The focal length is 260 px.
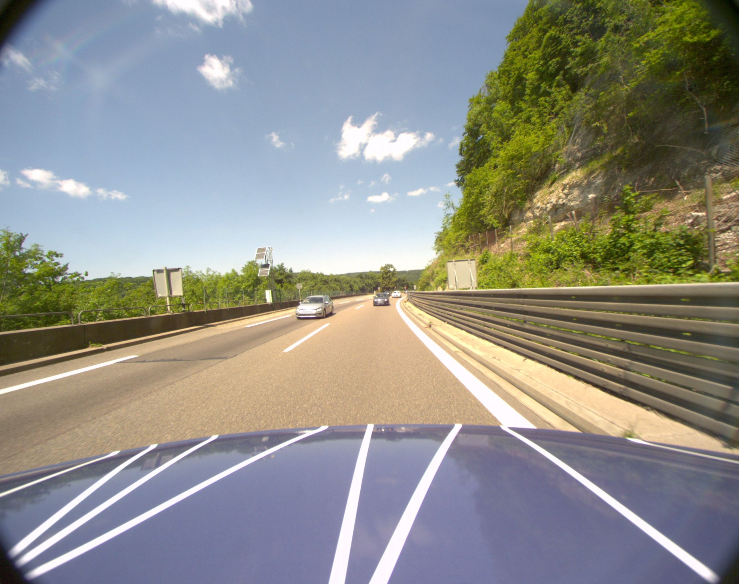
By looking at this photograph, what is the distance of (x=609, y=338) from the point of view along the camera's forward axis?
10.3 feet

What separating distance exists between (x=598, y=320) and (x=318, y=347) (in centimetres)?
672

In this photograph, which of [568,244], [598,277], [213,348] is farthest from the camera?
[568,244]

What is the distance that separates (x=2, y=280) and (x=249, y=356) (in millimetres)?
13173

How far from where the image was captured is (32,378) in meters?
5.75

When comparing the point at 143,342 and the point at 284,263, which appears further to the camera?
the point at 284,263

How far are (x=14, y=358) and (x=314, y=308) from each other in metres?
10.9

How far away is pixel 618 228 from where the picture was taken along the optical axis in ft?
22.1

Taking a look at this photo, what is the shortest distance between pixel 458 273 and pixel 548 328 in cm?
750

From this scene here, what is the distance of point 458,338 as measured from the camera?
8.08 metres

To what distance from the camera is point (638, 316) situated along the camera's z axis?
279 cm

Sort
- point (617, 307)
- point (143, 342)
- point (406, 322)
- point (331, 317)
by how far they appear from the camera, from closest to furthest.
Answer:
point (617, 307)
point (143, 342)
point (406, 322)
point (331, 317)

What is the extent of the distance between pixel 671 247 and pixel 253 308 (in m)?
20.5

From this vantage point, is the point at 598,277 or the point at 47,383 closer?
the point at 47,383

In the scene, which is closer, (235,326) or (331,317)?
(235,326)

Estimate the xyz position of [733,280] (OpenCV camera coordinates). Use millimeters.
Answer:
(5523, -224, 3951)

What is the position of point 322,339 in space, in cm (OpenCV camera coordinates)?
(-173, 161, 937)

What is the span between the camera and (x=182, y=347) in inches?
344

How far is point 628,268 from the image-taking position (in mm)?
6318

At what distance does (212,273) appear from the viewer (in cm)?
3756

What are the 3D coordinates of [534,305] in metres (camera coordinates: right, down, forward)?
(2.92, 0.19, 4.64)

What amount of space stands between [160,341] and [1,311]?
554 centimetres

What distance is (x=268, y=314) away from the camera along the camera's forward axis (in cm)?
2036
